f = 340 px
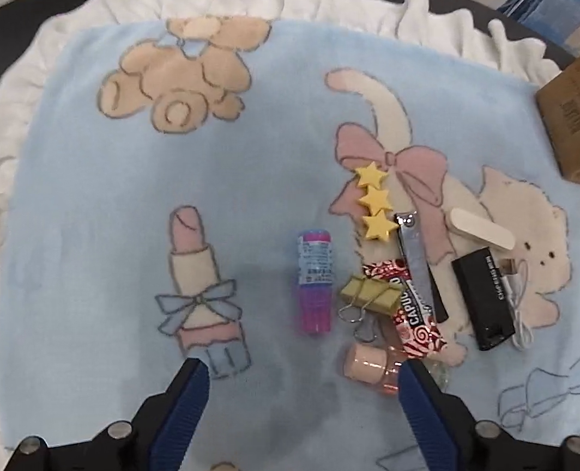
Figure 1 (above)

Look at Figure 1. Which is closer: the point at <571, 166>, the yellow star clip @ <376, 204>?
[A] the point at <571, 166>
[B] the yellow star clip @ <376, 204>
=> B
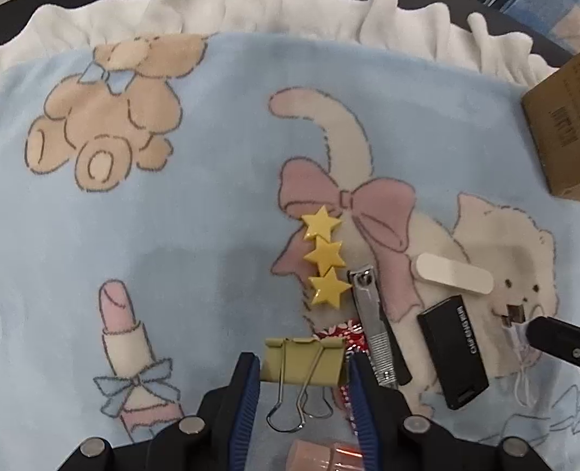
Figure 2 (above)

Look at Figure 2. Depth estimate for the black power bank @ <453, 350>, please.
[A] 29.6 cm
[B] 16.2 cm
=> B
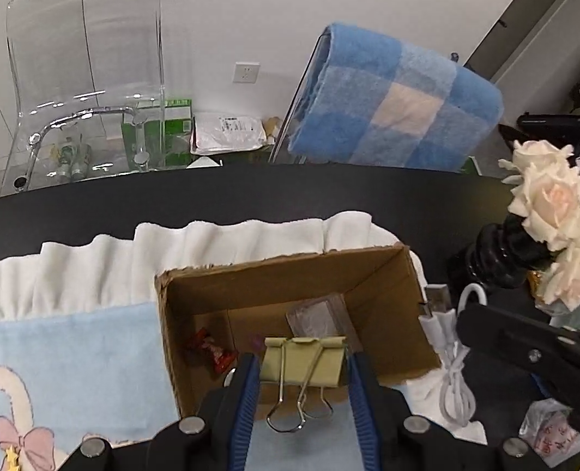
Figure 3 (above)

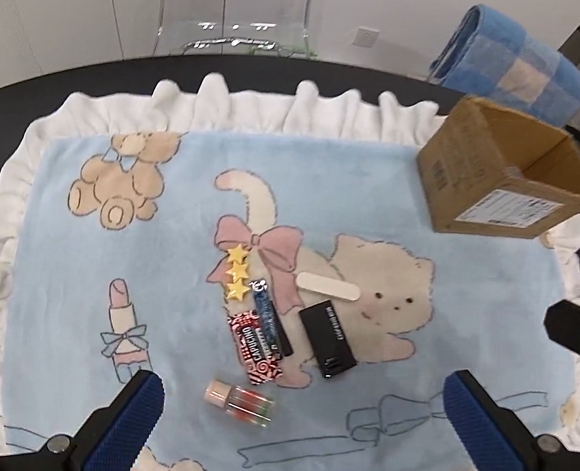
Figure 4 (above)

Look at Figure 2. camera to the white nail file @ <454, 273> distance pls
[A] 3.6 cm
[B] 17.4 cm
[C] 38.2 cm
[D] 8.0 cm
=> B
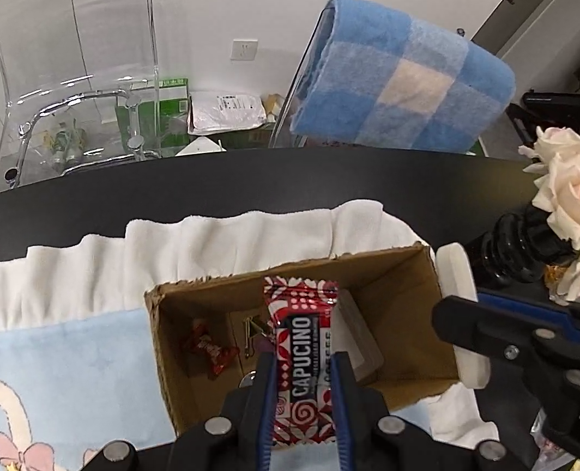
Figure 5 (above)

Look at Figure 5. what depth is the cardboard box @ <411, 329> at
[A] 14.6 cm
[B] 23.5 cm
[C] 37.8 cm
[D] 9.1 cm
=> B
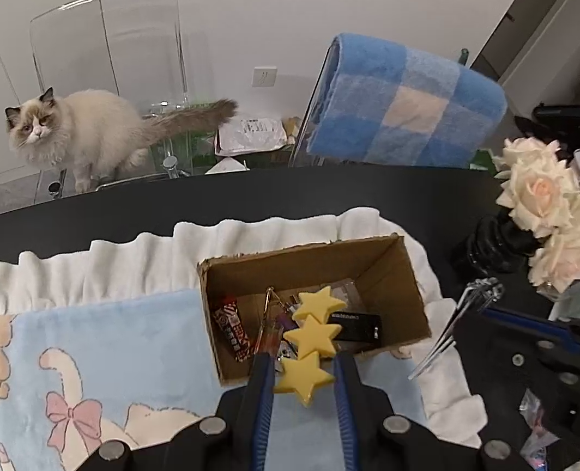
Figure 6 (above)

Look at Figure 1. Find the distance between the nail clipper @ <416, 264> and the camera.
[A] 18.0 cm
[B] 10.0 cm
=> A
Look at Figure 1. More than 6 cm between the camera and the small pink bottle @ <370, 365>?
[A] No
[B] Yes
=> B
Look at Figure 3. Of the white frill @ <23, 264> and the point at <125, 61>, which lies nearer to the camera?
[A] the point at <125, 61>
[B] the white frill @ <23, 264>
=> B
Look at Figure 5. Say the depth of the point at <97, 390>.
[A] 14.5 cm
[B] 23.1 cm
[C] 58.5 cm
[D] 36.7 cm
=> B
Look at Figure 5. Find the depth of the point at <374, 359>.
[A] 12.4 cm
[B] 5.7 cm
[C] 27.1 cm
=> C
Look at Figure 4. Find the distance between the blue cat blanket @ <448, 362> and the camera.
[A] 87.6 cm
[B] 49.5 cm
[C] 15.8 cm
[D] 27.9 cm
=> D
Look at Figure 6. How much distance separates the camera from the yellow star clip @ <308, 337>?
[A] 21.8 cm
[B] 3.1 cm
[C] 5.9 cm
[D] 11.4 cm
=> D
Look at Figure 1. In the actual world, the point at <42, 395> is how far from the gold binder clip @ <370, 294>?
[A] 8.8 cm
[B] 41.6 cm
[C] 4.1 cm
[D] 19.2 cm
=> D
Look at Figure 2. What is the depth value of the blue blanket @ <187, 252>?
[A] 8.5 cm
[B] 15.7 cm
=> B
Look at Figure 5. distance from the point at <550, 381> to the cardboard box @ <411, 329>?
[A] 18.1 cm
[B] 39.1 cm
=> A
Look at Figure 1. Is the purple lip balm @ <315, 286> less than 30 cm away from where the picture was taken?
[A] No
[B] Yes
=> B
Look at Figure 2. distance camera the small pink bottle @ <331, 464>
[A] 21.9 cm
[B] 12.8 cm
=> B
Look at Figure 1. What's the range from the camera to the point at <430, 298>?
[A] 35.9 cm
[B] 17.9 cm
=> B
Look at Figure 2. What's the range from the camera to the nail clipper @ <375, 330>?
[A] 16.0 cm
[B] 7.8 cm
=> A
